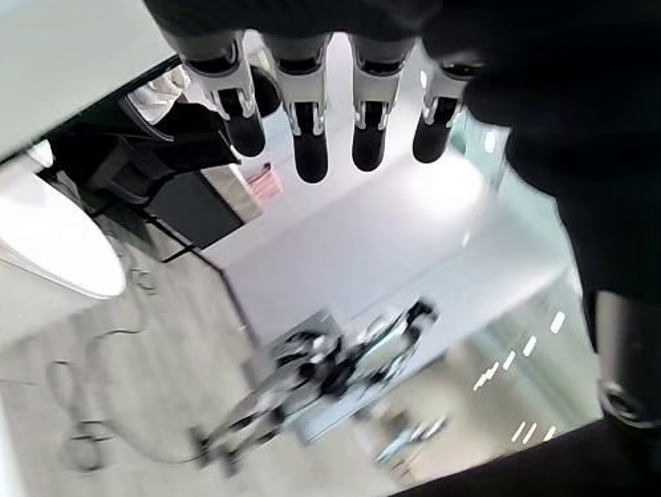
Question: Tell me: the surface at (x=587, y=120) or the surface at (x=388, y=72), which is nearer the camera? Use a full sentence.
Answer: In this photo, of the surface at (x=587, y=120) and the surface at (x=388, y=72), the one closer to the camera is the surface at (x=587, y=120).

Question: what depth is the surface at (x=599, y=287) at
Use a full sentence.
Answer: The depth at the surface at (x=599, y=287) is 3.3 inches.

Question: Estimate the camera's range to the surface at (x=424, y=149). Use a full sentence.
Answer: In camera coordinates, the surface at (x=424, y=149) has a depth of 7.1 inches.

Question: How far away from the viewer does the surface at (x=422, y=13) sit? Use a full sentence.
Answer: Along the camera's viewing axis, the surface at (x=422, y=13) is 2.4 inches out.

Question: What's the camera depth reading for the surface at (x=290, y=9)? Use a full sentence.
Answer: Seen from the camera, the surface at (x=290, y=9) lies at a depth of 3.0 inches.

